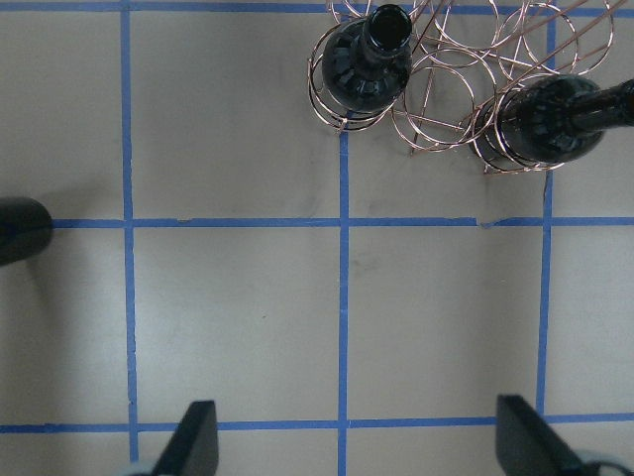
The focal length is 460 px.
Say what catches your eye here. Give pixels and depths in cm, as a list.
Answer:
- basket [446, 69]: 51.8 cm

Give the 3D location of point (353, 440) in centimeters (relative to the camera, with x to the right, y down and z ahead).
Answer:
(3.6, 24.5, 54.4)

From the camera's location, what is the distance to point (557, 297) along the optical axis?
0.541m

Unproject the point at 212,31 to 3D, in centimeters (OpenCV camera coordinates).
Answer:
(-12.2, -22.5, 50.5)

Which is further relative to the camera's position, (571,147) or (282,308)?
(282,308)

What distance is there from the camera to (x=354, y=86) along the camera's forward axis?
0.347m

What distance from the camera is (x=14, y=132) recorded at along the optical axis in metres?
0.505

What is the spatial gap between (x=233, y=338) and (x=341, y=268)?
0.149 meters

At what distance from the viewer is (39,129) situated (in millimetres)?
506

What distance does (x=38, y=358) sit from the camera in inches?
20.62

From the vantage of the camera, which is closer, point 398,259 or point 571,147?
point 571,147

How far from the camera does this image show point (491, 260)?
535 millimetres

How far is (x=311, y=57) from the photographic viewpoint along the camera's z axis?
1.610 ft

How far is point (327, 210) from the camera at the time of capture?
0.524 m

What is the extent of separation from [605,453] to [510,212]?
1.058 ft

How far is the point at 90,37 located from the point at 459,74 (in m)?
0.408

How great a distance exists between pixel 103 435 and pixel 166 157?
33.3 cm

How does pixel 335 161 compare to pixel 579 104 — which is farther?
pixel 335 161
